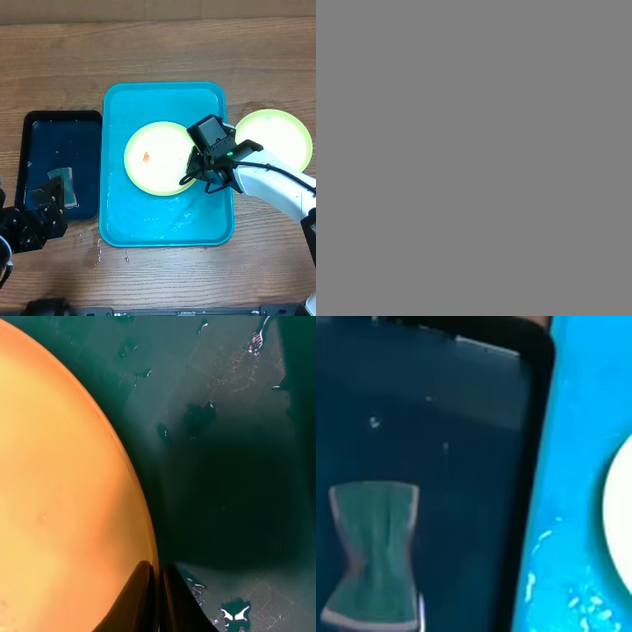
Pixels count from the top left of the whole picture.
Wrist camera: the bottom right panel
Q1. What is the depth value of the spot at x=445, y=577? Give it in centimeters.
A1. It's about 45.5 cm away.

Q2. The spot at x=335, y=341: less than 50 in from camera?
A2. yes

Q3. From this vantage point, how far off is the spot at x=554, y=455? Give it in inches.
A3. Roughly 19.7 in.

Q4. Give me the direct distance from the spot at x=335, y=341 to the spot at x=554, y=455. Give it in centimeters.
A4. Around 17.6 cm.

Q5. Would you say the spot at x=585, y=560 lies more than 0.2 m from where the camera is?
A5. yes

